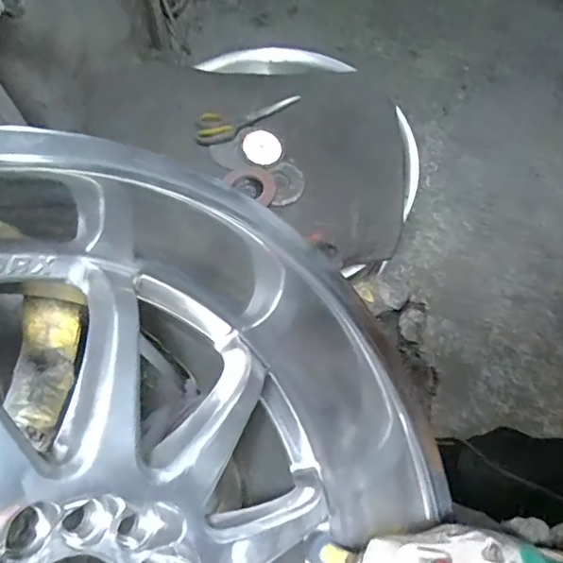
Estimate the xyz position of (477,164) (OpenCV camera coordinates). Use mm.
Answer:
(483, -288, 1348)

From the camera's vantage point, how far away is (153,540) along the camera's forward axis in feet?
1.088

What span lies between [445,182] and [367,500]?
1015 millimetres

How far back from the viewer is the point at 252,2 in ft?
4.882

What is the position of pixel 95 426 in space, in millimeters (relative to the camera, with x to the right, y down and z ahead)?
(-104, 81, 305)

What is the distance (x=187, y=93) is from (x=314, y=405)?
2.411 ft

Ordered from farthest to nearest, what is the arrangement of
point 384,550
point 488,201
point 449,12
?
1. point 449,12
2. point 488,201
3. point 384,550

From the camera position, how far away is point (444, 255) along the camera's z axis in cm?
127.8

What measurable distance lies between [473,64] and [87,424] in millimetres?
1409

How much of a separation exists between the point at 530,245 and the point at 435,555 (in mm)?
1122

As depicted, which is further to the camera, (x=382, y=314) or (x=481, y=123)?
(x=481, y=123)

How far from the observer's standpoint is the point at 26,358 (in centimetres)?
47.8

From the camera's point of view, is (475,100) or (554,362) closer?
(554,362)

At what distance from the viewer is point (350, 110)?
3.062 feet

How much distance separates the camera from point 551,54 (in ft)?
4.603

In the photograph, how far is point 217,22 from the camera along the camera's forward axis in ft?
4.930

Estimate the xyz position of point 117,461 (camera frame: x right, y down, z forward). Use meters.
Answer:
(-0.092, 0.101, 0.305)

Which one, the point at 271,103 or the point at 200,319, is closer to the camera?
the point at 200,319

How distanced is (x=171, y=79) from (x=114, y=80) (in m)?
0.099

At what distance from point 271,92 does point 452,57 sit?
0.676 m

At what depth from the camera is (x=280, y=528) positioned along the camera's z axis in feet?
1.194

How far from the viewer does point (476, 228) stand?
129.8 cm

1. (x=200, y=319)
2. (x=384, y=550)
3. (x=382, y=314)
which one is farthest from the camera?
(x=382, y=314)
